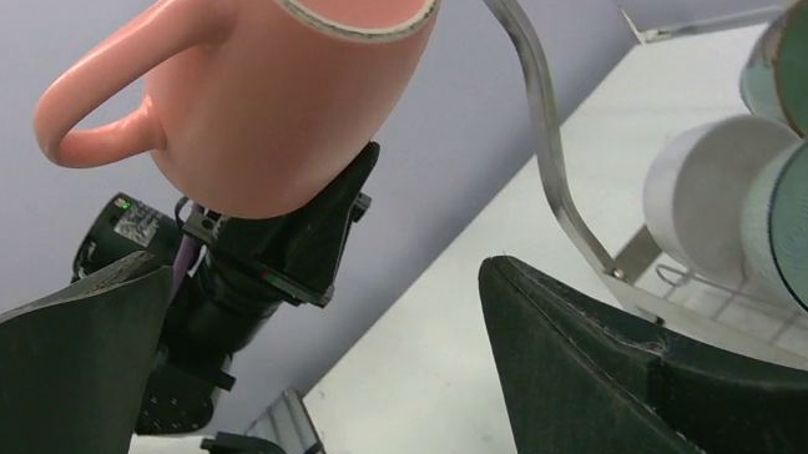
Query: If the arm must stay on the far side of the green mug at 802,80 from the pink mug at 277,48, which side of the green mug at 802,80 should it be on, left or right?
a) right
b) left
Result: a)
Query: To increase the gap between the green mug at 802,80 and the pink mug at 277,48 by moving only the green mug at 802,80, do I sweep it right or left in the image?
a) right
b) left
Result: a)
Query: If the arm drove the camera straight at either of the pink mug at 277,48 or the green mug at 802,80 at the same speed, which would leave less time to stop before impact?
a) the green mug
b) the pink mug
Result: b)
